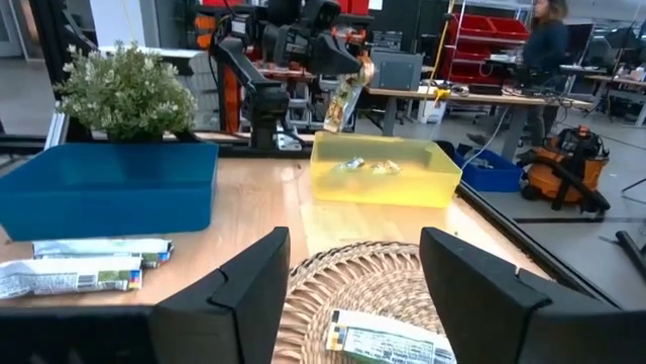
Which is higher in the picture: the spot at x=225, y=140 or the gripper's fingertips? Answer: the spot at x=225, y=140
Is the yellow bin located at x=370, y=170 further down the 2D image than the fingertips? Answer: no
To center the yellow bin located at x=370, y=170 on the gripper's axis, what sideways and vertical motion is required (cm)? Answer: right: 6.3 cm, then down: 10.9 cm
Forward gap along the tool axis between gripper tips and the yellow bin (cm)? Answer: 40.2 cm
